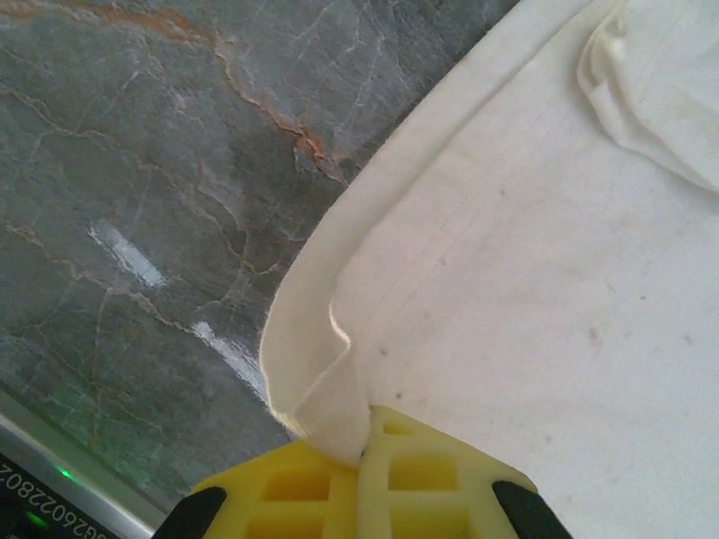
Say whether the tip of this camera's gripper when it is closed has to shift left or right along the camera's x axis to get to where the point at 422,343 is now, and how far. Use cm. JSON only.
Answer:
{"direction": "right", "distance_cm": 2.2}

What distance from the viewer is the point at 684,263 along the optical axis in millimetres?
156

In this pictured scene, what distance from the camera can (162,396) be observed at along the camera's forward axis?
14.7cm

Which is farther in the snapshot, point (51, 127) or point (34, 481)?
point (34, 481)

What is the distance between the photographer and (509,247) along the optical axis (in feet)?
0.476

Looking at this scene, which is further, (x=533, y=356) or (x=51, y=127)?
(x=533, y=356)

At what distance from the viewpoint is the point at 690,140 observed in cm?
14.3

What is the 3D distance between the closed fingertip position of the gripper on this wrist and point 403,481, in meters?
0.023

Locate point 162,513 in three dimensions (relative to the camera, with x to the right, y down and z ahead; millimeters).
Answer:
(-69, 87, 157)

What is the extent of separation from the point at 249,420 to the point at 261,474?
0.090 m

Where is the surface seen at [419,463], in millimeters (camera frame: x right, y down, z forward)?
(11, 31, 71)

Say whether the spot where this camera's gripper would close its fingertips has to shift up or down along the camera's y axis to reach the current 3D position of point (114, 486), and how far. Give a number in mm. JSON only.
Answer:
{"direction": "down", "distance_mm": 40}

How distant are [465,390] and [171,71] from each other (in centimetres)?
13.7

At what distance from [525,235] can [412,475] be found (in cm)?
9.8

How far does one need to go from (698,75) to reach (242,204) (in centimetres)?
15.0

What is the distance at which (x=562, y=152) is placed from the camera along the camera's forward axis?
0.465 ft

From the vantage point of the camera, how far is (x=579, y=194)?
5.71 inches

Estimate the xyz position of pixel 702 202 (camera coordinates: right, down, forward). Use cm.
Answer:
(12.1, -2.4, 15.2)

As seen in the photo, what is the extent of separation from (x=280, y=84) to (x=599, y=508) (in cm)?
19.4

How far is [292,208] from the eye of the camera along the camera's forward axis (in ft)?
0.457

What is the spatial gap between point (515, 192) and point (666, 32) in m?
0.067

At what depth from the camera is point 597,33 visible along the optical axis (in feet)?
0.441

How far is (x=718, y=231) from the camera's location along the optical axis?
0.155 m

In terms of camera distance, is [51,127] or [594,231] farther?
[594,231]

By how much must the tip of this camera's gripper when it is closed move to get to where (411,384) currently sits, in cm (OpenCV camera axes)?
(1.8, 0.4, 5.6)
